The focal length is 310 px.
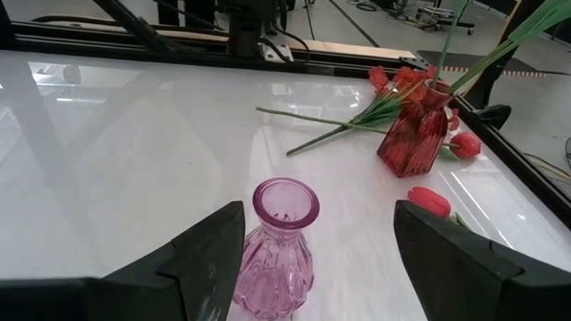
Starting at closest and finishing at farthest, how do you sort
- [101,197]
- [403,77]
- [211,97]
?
[101,197] < [211,97] < [403,77]

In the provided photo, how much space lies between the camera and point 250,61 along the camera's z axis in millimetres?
533

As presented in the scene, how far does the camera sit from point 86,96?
0.409 meters

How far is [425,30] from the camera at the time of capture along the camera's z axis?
410.6cm

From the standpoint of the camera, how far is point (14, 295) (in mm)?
35

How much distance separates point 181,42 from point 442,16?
489.6cm

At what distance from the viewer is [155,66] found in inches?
19.59

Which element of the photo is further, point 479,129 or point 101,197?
point 479,129

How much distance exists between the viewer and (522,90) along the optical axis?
3.021m

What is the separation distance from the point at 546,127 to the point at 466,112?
270.9cm

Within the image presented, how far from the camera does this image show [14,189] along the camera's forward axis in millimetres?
285

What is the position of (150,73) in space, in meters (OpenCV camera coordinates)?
(-0.207, -0.134, 0.479)

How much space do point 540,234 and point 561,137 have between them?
2.816m

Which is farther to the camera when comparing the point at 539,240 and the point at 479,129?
the point at 479,129

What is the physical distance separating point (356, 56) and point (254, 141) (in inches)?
13.91

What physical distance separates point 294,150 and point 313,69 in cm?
23.8

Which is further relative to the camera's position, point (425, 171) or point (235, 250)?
point (425, 171)

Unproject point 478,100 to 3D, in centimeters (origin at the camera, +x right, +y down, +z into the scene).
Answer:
(158.7, -49.6, 249.6)

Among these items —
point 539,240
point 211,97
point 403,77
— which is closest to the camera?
point 539,240

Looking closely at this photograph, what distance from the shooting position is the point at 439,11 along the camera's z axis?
174.46 inches

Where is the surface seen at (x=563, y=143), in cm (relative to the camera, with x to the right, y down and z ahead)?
(214.8, -13.3, 231.9)

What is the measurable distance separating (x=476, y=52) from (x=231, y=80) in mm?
4174

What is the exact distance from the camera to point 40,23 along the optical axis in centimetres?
51.6
